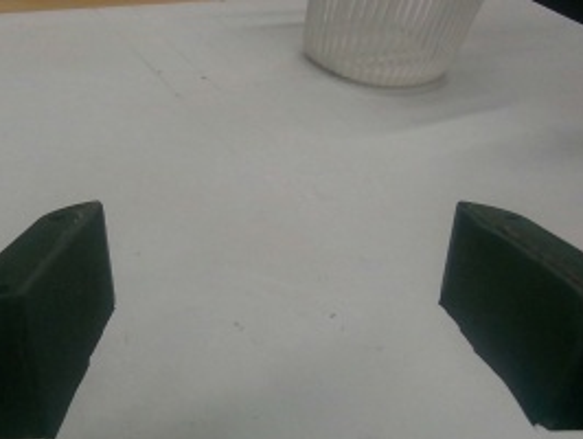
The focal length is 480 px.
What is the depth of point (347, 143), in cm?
29.5
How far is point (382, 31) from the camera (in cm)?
32.2
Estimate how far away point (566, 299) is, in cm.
7.8
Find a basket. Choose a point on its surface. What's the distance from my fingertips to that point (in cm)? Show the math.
Where the fingertips would meet: pixel (275, 243), depth ≈ 10.8 cm
Basket: pixel (386, 42), depth ≈ 32.7 cm
Forward = object depth - fingertip depth = 32.7 - 10.8 = 21.9 cm
Right of the fingertips ≈ 8.6 cm
Down from the fingertips ≈ -14.8 cm
Straight-line distance = √(forward² + right² + down²) = √(21.9² + 8.6² + (-14.8)²) = 27.8 cm
